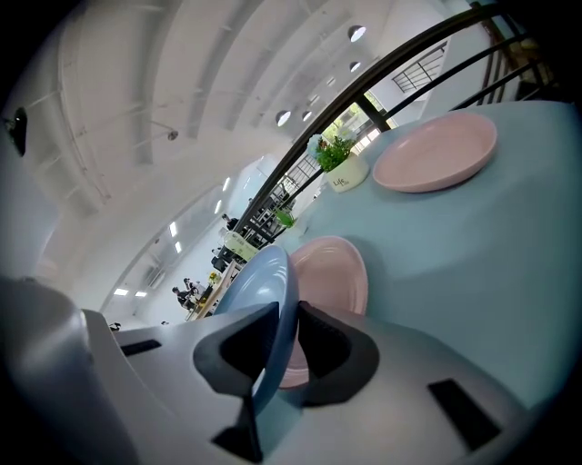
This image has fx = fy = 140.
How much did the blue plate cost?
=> Can't tell from the photo.
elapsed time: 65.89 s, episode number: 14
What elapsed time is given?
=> The elapsed time given is 65.89 s.
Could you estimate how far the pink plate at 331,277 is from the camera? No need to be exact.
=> It's roughly 21 cm from the lens.
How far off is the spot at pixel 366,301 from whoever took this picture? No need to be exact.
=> It's roughly 12 cm from the lens.
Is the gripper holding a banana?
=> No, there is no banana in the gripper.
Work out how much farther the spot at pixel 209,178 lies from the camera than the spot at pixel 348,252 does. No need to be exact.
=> Something like 271 cm.
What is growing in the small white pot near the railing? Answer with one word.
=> Plant
